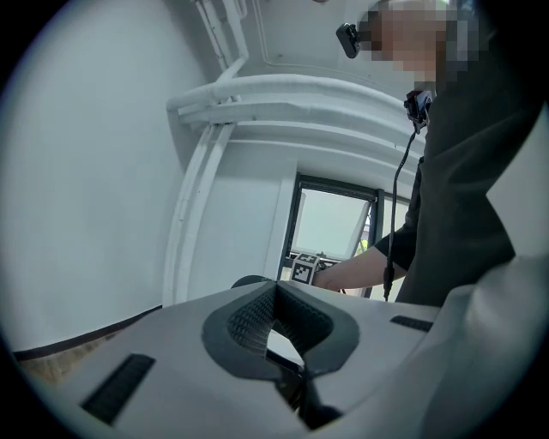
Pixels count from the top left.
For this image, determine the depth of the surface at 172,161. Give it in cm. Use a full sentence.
The surface at 172,161 lies at roughly 105.0 cm from the camera.
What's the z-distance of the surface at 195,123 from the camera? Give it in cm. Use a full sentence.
From where the picture was taken, the surface at 195,123 is about 101.8 cm away.
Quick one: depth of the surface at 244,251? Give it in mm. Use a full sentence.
The estimated depth of the surface at 244,251 from the camera is 1052 mm.
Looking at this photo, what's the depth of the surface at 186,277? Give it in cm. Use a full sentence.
From the viewpoint of this photo, the surface at 186,277 is 86.5 cm away.
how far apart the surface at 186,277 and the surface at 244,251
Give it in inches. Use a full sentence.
The segment joining the surface at 186,277 and the surface at 244,251 has a length of 20.4 in.
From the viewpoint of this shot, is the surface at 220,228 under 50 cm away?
Nope.
